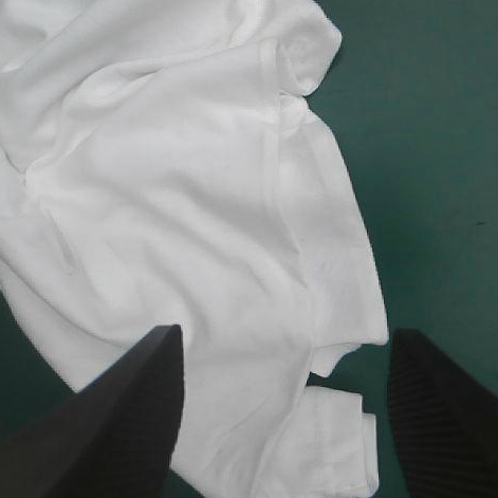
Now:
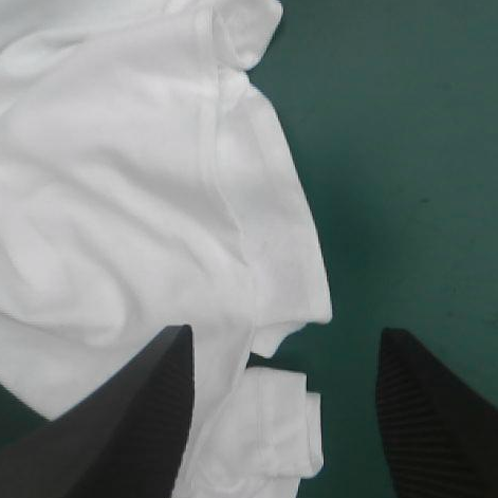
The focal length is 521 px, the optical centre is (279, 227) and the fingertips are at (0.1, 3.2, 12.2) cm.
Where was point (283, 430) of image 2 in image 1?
[340, 449]
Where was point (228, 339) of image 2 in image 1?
[289, 358]
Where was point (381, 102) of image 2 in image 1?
[437, 125]
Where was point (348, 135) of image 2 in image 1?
[404, 159]
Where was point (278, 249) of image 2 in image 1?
[336, 270]
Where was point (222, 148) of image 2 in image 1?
[284, 173]
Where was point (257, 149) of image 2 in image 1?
[317, 174]
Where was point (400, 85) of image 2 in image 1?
[456, 108]
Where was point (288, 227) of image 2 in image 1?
[345, 250]
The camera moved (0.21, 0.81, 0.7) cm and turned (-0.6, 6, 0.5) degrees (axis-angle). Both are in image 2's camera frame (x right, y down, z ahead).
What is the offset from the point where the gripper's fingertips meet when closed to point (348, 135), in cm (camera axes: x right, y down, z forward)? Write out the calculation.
Match in image 1: (404, 159)
Lens distortion: small
With the camera's turn undone = (404, 159) rotated by (0.6, -6, -0.5) degrees = (347, 154)
Parallax in y = 154 - 135 = 19 px
Pixels from centre = 154 - 227 = -73 px
Depth = (focal length * move down - pixels from centre * move ahead) / parallax = (521 * 0.81 - (-73) * 0.7) / 19 = (422.01 - (-51.1)) / 19 = 473.11 / 19 = 24.9 cm
Right of the camera = (x - centre x) * depth / focal length = (348 - 279) * 24.9 / 521 = 3.3 cm
Down from the camera = (y - centre y) * depth / focal length = (135 - 227) * 24.9 / 521 = -4.4 cm
From the fingertips = (right, down, depth) - fingertips = (3.3, -4.4, 24.9) - (0.1, 3.2, 12.2) = (3.2, -7.6, 12.7) cm
Would the fingertips close on that exact spot? no
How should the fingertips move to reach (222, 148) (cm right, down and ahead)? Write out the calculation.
Match in image 1: (284, 173)
Lens distortion: small
With the camera's turn undone = (284, 173) rotated by (0.6, -6, -0.5) degrees = (229, 167)
Parallax in y = 167 - 148 = 19 px
Pixels from centre = 167 - 227 = -60 px
Depth = (focal length * move down - pixels from centre * move ahead) / parallax = (521 * 0.81 - (-60) * 0.7) / 19 = (422.01 - (-42)) / 19 = 464.01 / 19 = 24.4 cm
Right of the camera = (x - centre x) * depth / focal length = (222 - 279) * 24.4 / 521 = -2.7 cm
Down from the camera = (y - centre y) * depth / focal length = (148 - 227) * 24.4 / 521 = -3.7 cm
From the fingertips = (right, down, depth) - fingertips = (-2.7, -3.7, 24.4) - (0.1, 3.2, 12.2) = (-2.8, -6.9, 12.2) cm
Would the fingertips close on that exact spot? no
